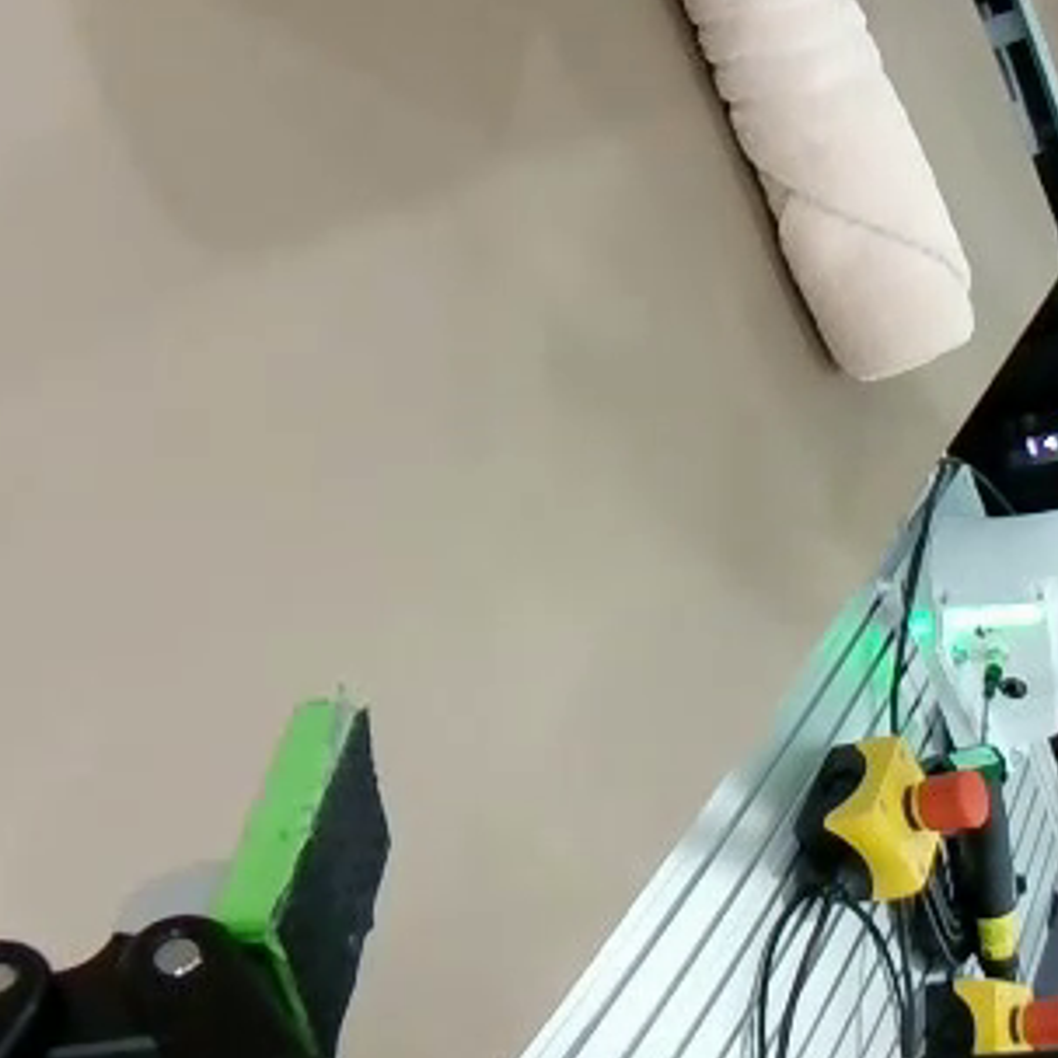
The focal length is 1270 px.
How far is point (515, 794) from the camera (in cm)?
34.1
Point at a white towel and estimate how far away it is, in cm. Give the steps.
Position in the image: (871, 246)
Opposite edges: (763, 173), (906, 116)
Size in pixels = sqrt((906 - 763)**2 + (173 - 116)**2) = 154 px
Real size ~ 7.0 cm
Depth = focal length * real size / size in pixels = 1270 * 7.0 / 154 = 57.7 cm
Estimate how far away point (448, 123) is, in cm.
39.4
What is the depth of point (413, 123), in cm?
38.1
